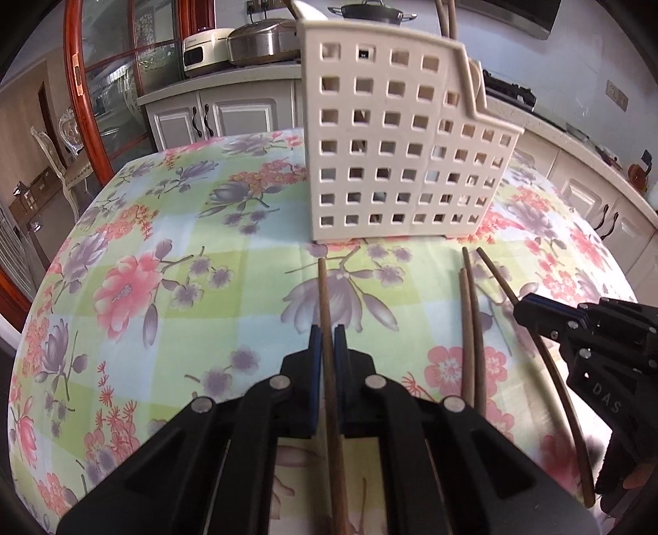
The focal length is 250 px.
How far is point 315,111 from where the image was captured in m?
0.110

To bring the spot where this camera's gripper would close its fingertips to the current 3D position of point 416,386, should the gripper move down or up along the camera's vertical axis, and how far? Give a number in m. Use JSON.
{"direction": "down", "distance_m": 0.028}

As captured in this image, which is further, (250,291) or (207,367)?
(250,291)

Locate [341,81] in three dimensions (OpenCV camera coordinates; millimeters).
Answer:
(7, -92, 98)

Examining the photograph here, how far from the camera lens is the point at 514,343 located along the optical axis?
0.134m

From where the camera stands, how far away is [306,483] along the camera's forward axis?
0.292ft

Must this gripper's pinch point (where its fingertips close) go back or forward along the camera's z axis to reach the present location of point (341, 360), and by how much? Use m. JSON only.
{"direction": "back", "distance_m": 0.040}

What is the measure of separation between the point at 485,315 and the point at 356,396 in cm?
12.6

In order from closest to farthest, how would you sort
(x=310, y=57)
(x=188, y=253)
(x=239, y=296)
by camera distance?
(x=310, y=57)
(x=239, y=296)
(x=188, y=253)

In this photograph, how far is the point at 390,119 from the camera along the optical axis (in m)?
0.118

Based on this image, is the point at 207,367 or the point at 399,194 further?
the point at 399,194

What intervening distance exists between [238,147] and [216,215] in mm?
167

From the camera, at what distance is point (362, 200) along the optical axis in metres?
0.159

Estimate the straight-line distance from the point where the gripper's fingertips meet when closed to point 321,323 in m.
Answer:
0.009

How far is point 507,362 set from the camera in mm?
126

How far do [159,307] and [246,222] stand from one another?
0.100m

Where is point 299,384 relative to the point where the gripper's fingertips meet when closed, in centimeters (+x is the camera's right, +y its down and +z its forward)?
(-0.9, 0.3, -5.3)

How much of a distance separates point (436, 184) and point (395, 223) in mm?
42

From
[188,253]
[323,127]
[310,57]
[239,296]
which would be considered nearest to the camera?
[310,57]

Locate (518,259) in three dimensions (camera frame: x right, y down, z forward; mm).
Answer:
(176, -11, 185)

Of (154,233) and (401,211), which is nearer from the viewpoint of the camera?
(401,211)

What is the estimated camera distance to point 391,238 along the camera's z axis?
19.5cm

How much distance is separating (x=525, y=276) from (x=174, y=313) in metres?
0.278

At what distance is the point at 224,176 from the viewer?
0.260 meters

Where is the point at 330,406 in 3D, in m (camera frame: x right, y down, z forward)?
(0.001, 0.064, 0.109)

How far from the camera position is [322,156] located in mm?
131

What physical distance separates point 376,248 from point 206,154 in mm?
288
